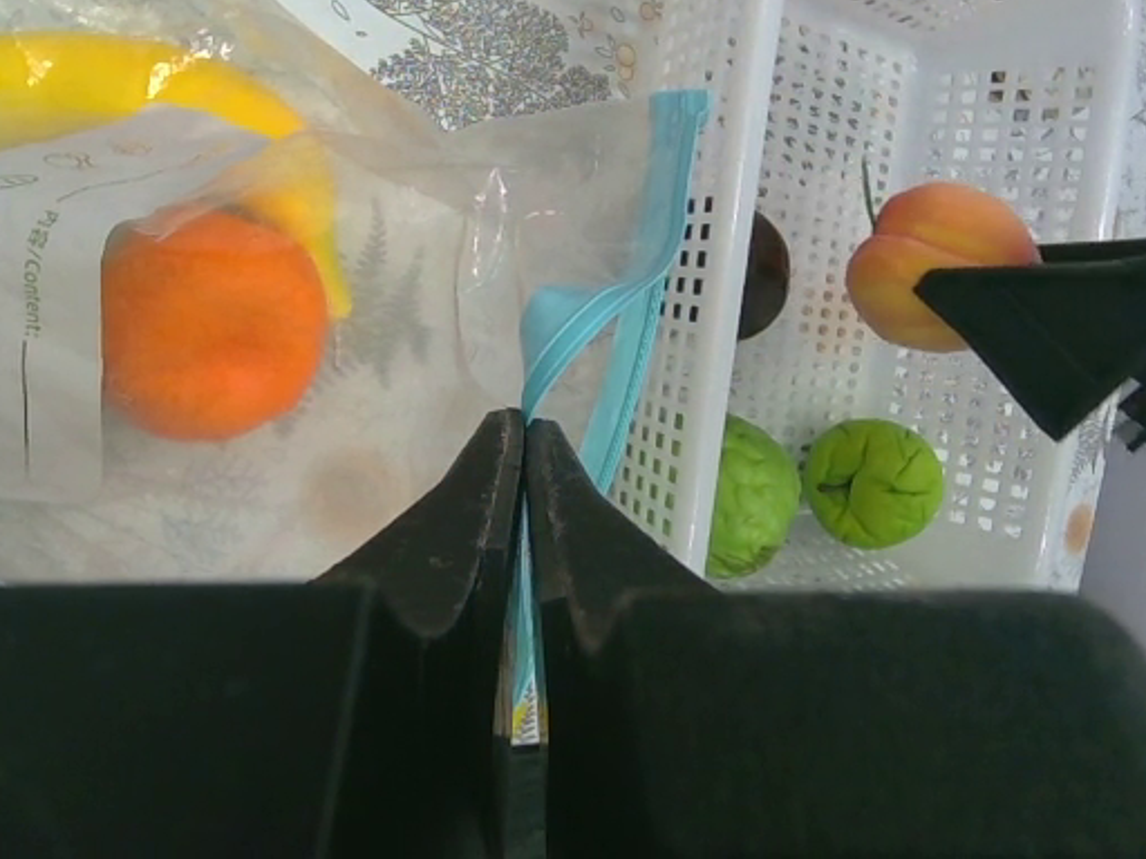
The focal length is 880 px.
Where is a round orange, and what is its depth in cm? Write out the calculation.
Position in the image: (213, 305)
Endpoints: (215, 213), (215, 439)
Apparent size = 439 - 213 = 226 px
Physical size: about 6.9 cm
Distance from the camera = focal length * physical size / apparent size = 880 * 6.9 / 226 = 26.9 cm
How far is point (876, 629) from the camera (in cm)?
3.3
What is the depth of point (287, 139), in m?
0.288
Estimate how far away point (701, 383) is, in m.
0.308
